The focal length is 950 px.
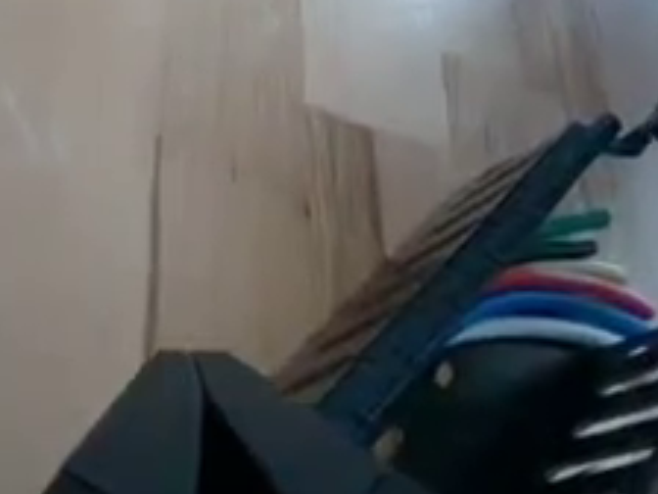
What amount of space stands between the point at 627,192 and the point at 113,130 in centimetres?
14.8

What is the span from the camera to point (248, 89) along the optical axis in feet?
0.669

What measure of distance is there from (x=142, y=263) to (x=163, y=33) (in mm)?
53

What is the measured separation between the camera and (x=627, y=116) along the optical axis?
0.287m

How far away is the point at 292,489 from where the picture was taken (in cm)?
7.3

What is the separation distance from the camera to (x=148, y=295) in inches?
6.66

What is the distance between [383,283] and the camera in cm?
19.2

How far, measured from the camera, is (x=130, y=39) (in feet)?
0.623

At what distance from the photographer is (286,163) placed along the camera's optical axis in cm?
20.2

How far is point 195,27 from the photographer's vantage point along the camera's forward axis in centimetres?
20.2

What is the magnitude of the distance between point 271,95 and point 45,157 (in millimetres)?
58

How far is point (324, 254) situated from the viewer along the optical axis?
19.8 centimetres

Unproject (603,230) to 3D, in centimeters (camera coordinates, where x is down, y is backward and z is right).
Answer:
(-0.4, -25.5, 6.6)

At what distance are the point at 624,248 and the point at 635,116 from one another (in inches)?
1.99

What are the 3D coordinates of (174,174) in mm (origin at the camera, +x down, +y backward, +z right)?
(-14, -183, -30)

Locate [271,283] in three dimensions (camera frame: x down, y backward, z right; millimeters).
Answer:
(7, -188, -12)
